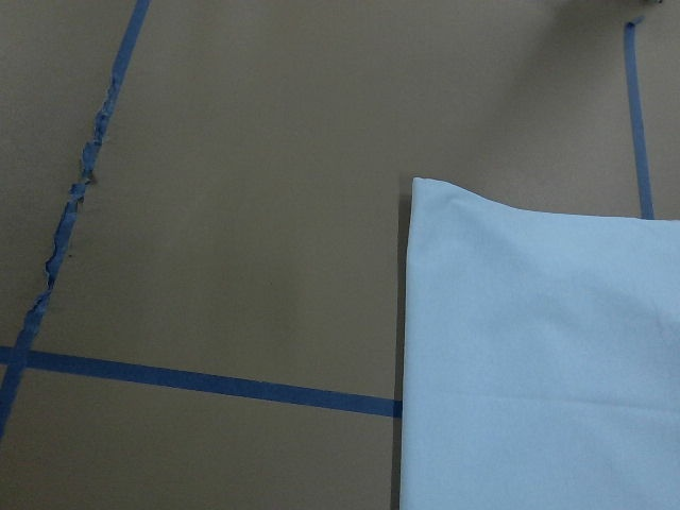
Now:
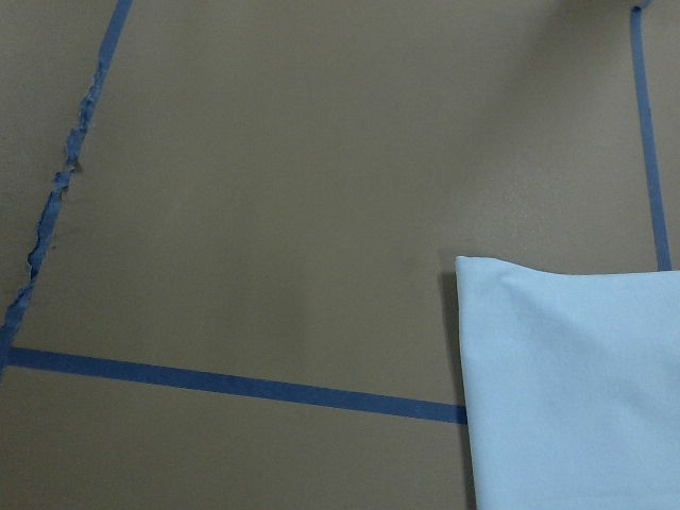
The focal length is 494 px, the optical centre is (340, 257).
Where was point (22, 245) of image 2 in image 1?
[40, 254]
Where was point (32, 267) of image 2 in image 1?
[50, 274]
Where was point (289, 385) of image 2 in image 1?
[292, 387]
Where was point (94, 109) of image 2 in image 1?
[108, 124]
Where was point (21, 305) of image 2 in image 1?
[39, 311]
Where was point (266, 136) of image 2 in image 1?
[271, 149]
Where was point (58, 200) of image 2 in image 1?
[74, 210]
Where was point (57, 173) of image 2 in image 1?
[73, 185]
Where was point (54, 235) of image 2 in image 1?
[70, 244]
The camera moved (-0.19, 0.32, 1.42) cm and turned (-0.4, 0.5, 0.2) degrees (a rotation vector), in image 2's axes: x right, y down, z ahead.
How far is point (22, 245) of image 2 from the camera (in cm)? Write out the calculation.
Same point in image 1: (40, 254)
Lens distortion: small
With the camera's turn undone = (40, 254) rotated by (0.4, -0.5, -0.2) degrees = (34, 252)
Shift in x = 34 - 22 = 12 px
Pixels from centre = 34 - 340 = -306 px
Depth = (focal length × move right - pixels from centre × move ahead) / shift = (494 × (-0.19) - (-306) × 1.42) / 12 = (-93.86 - (-434.52)) / 12 = 340.66 / 12 = 28.4 cm
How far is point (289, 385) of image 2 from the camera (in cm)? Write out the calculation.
Same point in image 1: (292, 387)
Lens distortion: small
With the camera's turn undone = (292, 387) rotated by (0.4, -0.5, -0.2) degrees = (288, 384)
Shift in x = 288 - 289 = -1 px, too small to triangulate
Depth ≈ 28.1 cm
